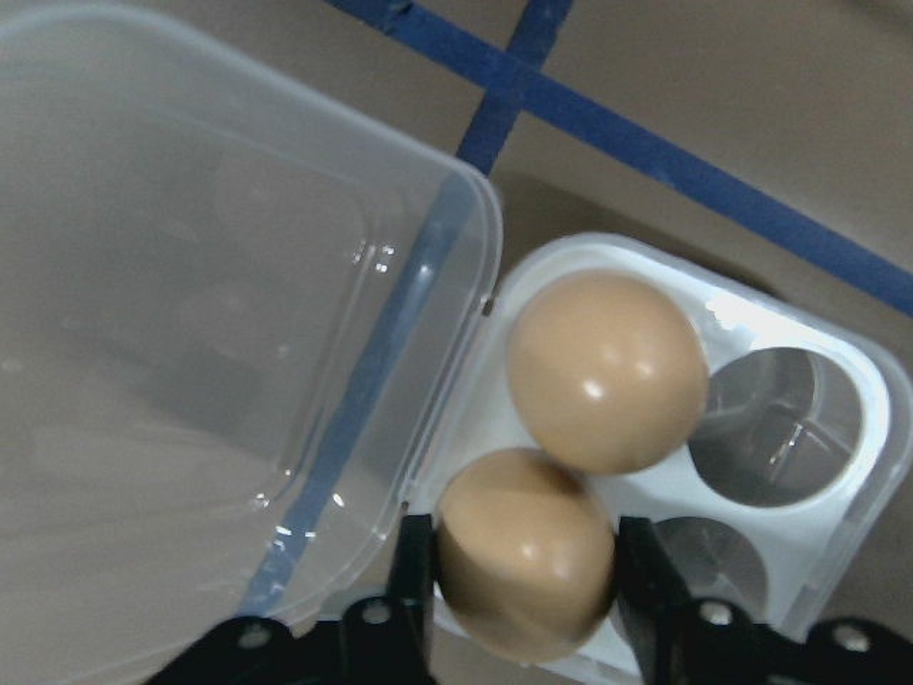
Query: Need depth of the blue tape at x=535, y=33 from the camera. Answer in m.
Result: 0.166 meters
